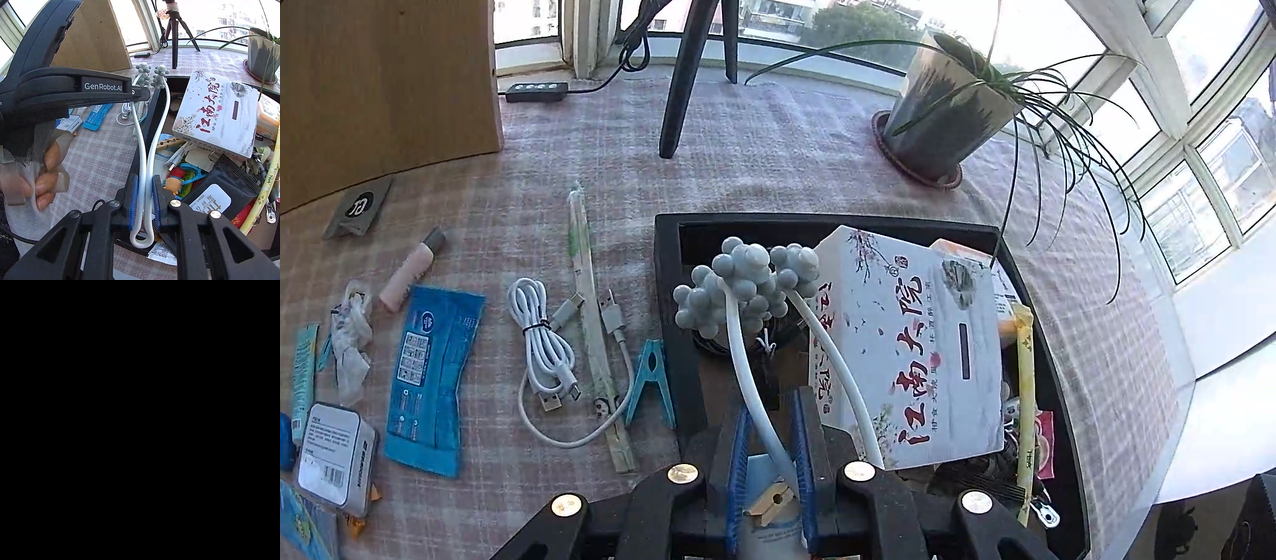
I'd like to know which is nearer the camera: the point at (229, 211) or the point at (76, 134). Answer in a sentence. Between the point at (229, 211) and the point at (76, 134), the lens is nearest to the point at (229, 211).
Say the depth of the point at (60, 157). (in millimetres) Answer in a sentence. From the viewpoint of this photo, the point at (60, 157) is 102 millimeters away.
Guess how far the point at (117, 180) is from the lens. (in millimetres) Answer in a sentence. The camera is separated from the point at (117, 180) by 259 millimeters.
Along the viewing direction, how far away is the point at (244, 173) (millimetres)? Answer in a sentence. The range from the camera to the point at (244, 173) is 132 millimeters.
Could you estimate how far the point at (143, 170) is from the camera (millimetres)? Answer in a sentence. From where the picture was taken, the point at (143, 170) is about 117 millimeters away.
